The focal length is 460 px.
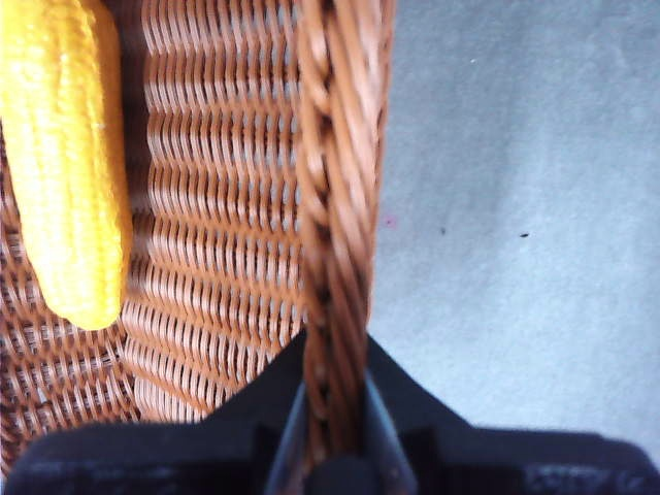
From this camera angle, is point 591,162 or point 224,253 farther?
point 591,162

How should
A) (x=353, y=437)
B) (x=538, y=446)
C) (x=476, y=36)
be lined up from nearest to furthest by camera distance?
(x=538, y=446), (x=353, y=437), (x=476, y=36)

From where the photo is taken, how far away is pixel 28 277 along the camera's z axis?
0.232 m

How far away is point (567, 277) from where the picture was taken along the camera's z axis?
320 millimetres

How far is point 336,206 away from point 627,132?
0.972 feet

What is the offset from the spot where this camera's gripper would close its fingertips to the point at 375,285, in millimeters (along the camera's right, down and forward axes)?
(27, 2, 198)

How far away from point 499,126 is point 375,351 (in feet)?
0.817

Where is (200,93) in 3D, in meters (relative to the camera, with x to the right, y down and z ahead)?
(-0.054, -0.060, 0.185)

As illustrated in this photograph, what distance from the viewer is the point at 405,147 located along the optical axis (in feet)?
1.051

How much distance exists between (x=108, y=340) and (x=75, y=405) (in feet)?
0.121

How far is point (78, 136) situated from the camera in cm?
18.6

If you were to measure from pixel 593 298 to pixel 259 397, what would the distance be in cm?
29.9

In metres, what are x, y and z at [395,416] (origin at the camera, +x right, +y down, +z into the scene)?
(0.010, 0.030, 0.082)

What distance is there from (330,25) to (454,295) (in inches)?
10.54

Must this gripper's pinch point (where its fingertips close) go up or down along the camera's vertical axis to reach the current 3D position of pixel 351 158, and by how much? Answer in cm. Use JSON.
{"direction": "up", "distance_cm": 4.3}

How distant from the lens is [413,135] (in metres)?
0.319

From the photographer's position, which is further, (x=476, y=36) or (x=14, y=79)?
(x=476, y=36)

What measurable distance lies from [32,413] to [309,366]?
212 millimetres

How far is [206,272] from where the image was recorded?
0.197 meters

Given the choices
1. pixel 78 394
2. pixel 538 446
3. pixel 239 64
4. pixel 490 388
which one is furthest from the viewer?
pixel 490 388

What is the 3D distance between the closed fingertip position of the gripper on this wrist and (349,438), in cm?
3.7

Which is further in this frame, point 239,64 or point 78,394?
point 78,394

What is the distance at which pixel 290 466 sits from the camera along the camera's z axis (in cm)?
7.2

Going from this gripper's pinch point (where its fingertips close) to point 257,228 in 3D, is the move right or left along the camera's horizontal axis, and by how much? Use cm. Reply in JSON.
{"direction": "left", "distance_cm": 3.1}

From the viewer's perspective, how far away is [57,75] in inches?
7.00

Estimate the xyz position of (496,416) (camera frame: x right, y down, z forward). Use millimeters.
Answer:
(113, 121, 333)

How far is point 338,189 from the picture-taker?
8.9 centimetres
